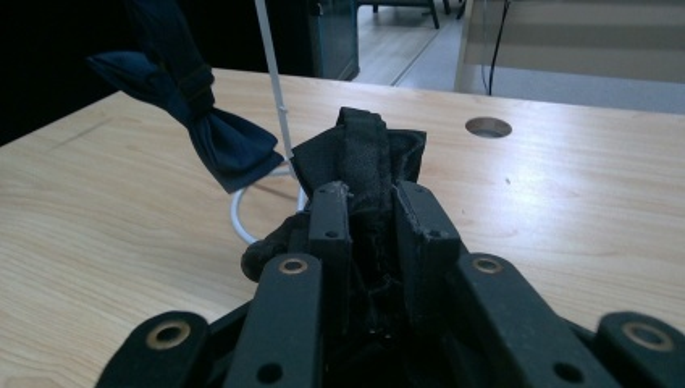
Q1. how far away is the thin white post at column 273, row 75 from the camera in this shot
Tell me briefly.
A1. Its depth is about 9.5 inches.

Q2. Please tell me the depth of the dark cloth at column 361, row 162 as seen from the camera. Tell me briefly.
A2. It's roughly 4.3 inches from the lens.

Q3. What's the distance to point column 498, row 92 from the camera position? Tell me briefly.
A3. It's 77.1 inches away.

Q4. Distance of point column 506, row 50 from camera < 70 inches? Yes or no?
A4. Yes

